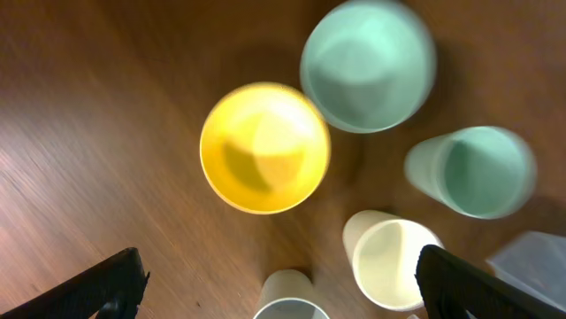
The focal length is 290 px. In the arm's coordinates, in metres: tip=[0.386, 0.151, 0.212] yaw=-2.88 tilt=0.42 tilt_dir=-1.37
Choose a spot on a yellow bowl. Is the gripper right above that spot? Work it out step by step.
Yellow bowl: pixel (263, 136)
Spot straight below the gripper: (277, 184)
Gap right in the image ≈ -0.014 m
Gap up in the image ≈ 0.051 m
Image right, in the arm's axes = (cos(yaw), sin(yaw)) = (cos(-2.88), sin(-2.88)) = (-0.966, -0.259)
Image up, in the arm's axes = (-sin(yaw), cos(yaw)) = (0.259, -0.966)
Move = gap right * image right + gap up * image up = -0.014 * (-0.966, -0.259) + 0.051 * (0.259, -0.966) = (0.027, -0.046) m
New position = tip + move = (0.386, 0.151) + (0.027, -0.046) = (0.413, 0.105) m
Distance to move = sqrt(0.027^2 + (-0.046)^2) = 0.053 m
Lined up (within 0.02 m)? 0.053 >= 0.02, so no
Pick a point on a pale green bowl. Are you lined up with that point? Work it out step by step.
Pale green bowl: pixel (368, 61)
Spot straight below the gripper: (277, 184)
Gap right in the image ≈ 0.098 m
Gap up in the image ≈ 0.133 m
Image right, in the arm's axes = (cos(yaw), sin(yaw)) = (cos(-2.88), sin(-2.88)) = (-0.966, -0.259)
Image up, in the arm's axes = (-sin(yaw), cos(yaw)) = (0.259, -0.966)
Move = gap right * image right + gap up * image up = 0.098 * (-0.966, -0.259) + 0.133 * (0.259, -0.966) = (-0.060, -0.154) m
New position = tip + move = (0.386, 0.151) + (-0.060, -0.154) = (0.326, -0.003) m
Distance to move = sqrt((-0.060)^2 + (-0.154)^2) = 0.165 m
Lined up (within 0.02 m)? 0.165 >= 0.02, so no
